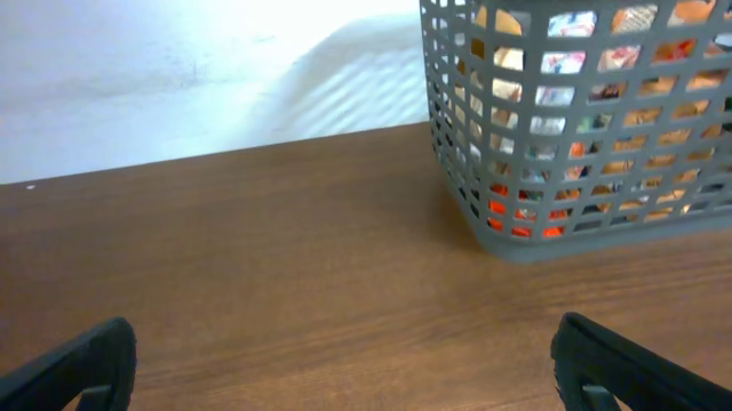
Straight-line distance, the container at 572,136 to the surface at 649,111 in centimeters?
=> 5.7 centimeters
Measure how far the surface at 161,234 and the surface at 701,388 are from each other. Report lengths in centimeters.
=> 51.0 centimeters
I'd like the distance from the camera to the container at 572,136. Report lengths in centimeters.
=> 26.6 centimeters
